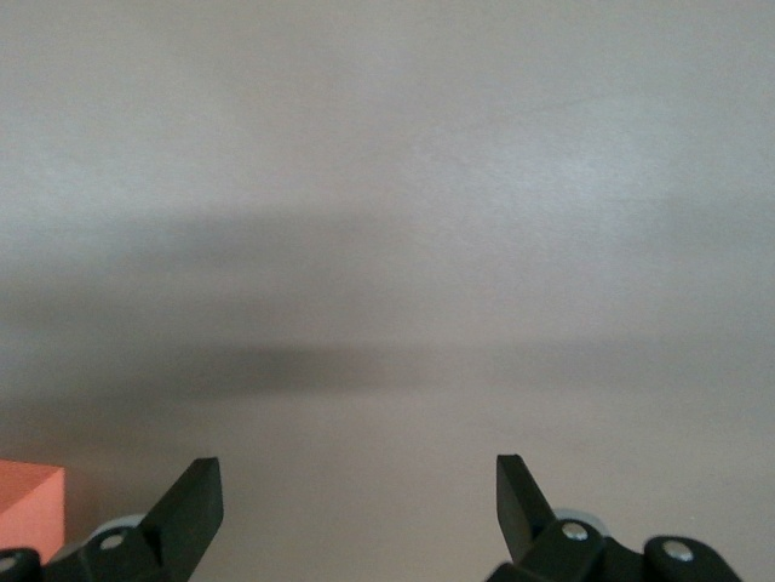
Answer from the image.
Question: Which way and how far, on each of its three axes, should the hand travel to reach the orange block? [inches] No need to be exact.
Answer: 9 inches left / 3 inches down / 5 inches forward

